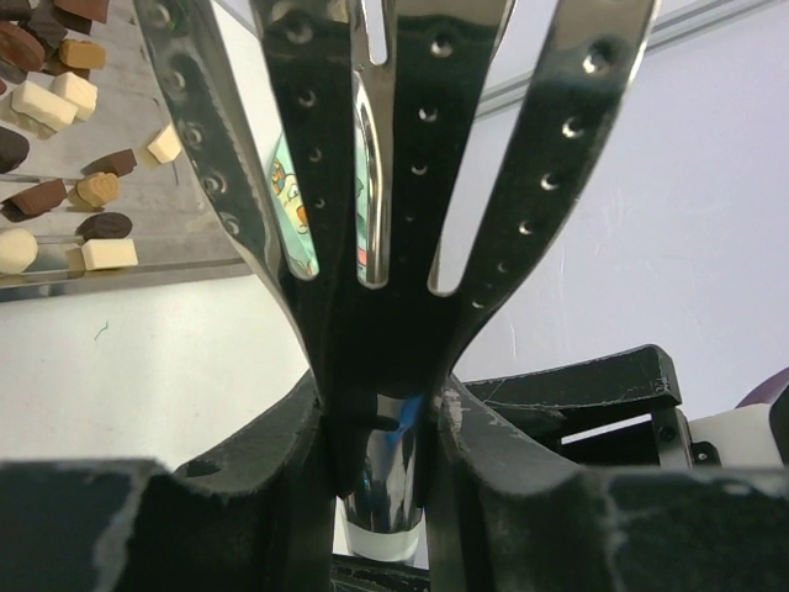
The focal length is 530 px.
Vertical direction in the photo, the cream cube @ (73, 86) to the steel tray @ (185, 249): down.
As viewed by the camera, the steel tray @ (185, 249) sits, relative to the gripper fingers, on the left.
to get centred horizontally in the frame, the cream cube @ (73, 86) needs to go right.
